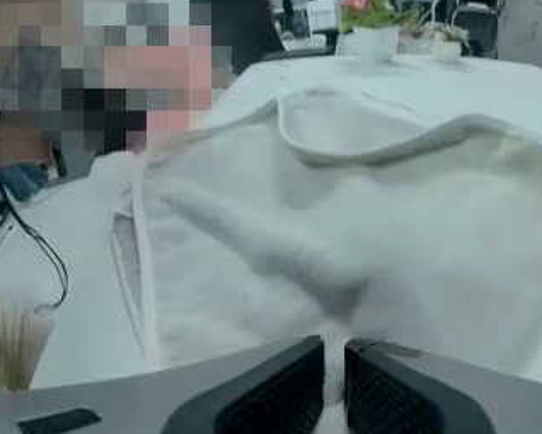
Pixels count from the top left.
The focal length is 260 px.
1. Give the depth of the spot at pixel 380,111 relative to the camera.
about 267 millimeters
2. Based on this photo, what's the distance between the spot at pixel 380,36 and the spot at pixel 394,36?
about 34 millimeters
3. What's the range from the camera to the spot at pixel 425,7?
about 2058 millimeters
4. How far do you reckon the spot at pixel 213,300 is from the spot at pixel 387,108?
about 278 millimeters
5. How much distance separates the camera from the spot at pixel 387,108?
about 274 millimeters
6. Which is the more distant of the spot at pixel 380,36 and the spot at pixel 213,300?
the spot at pixel 380,36
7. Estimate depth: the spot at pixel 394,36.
about 397 millimeters
